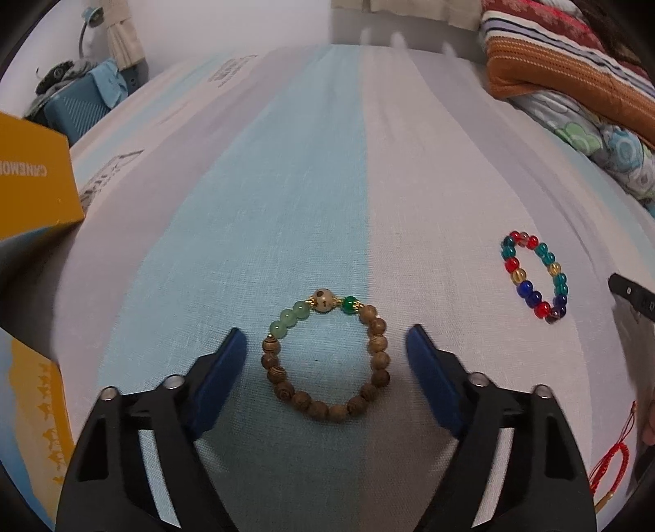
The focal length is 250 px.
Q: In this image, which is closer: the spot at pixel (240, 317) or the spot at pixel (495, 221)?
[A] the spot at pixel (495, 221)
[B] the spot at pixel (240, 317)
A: B
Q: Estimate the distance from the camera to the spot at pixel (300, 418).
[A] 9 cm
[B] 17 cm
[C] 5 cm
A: A
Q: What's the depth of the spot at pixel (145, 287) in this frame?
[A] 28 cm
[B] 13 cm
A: B
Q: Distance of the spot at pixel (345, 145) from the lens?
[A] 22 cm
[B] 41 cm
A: A
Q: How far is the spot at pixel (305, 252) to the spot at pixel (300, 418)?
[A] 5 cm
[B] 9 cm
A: B
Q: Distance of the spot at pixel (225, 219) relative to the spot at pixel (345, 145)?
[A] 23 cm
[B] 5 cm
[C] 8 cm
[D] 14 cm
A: D
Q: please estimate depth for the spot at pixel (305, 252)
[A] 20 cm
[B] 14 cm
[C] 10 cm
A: B
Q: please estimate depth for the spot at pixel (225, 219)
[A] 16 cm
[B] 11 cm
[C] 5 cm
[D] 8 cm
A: A
